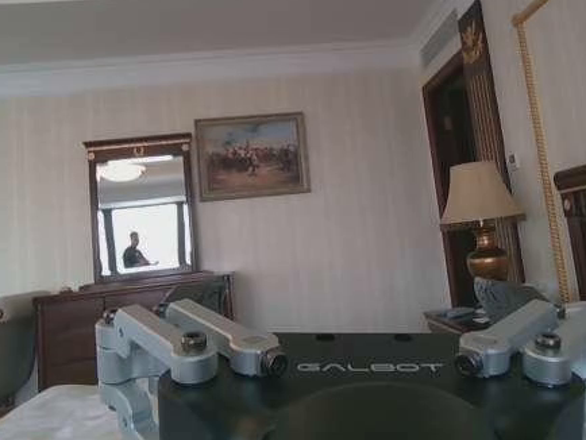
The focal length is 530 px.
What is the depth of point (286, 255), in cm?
378.3
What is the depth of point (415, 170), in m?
3.993
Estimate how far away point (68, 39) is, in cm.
339.4
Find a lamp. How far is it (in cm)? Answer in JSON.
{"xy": [481, 199], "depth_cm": 255.4}
